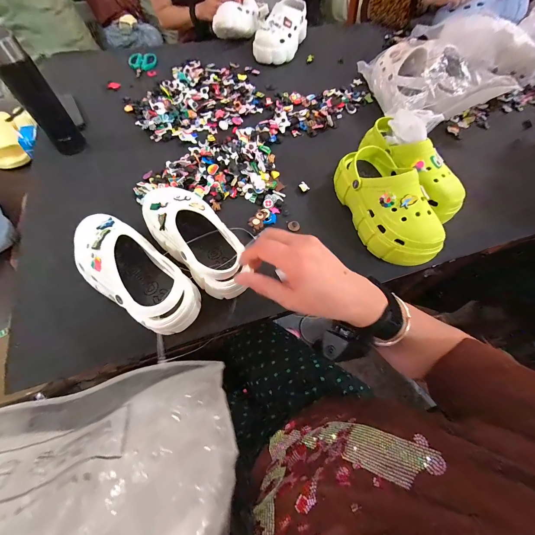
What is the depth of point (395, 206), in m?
0.422
